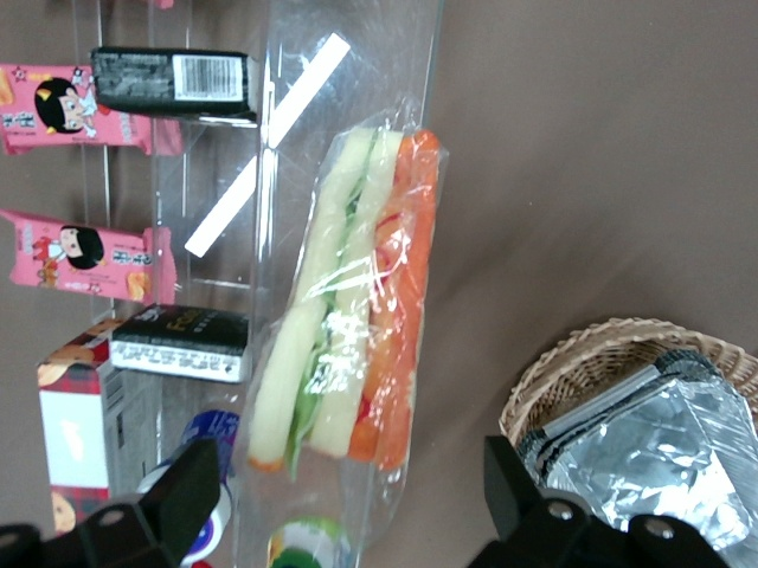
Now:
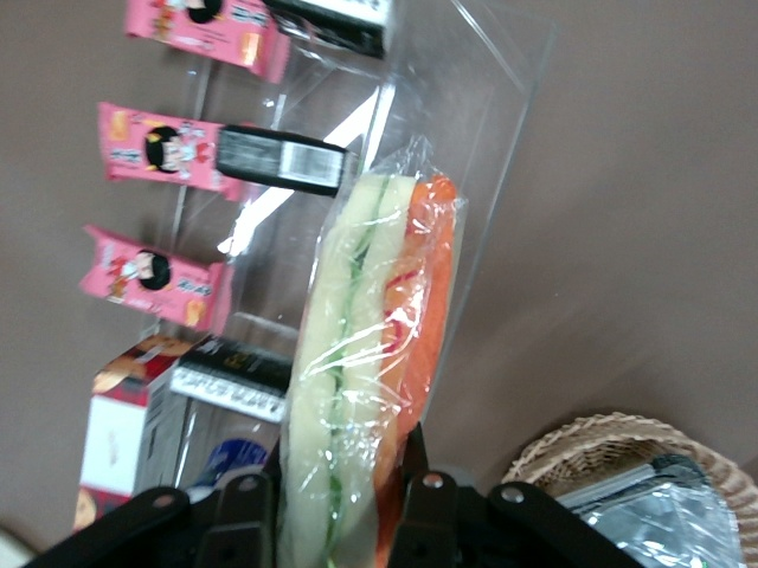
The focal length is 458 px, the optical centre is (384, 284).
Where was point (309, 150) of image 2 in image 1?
[202, 62]
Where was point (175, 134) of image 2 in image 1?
[70, 85]
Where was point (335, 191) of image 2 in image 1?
[245, 107]
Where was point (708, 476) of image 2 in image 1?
[717, 367]
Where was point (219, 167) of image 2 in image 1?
[104, 102]
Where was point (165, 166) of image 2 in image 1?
[66, 125]
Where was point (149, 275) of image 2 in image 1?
[79, 252]
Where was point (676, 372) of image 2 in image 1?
[671, 265]
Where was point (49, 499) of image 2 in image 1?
[44, 508]
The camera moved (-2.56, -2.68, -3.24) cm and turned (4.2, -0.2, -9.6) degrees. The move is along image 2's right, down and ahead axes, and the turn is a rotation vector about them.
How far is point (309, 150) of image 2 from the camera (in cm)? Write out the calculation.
Same point in image 1: (202, 62)
Lens distortion: small
With the camera's turn undone = (202, 62) rotated by (-4.2, 0.2, 9.6) degrees = (245, 76)
Parallax in y = 76 - 150 = -74 px
Pixels from centre = 76 - 284 = -208 px
Depth = (focal length × move down - pixels from centre × move ahead) / parallax = (458 × (-2.68) - (-208) × (-3.24)) / (-74) = (-1227.44 - 673.92) / (-74) = -1901.36 / (-74) = 25.7 cm
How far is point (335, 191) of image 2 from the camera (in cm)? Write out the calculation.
Same point in image 1: (245, 107)
Lens distortion: small
With the camera's turn undone = (245, 107) rotated by (-4.2, 0.2, 9.6) degrees = (278, 125)
Parallax in y = 125 - 191 = -66 px
Pixels from centre = 125 - 284 = -159 px
Depth = (focal length × move down - pixels from centre × move ahead) / parallax = (458 × (-2.68) - (-159) × (-3.24)) / (-66) = (-1227.44 - 515.16) / (-66) = -1742.6 / (-66) = 26.4 cm
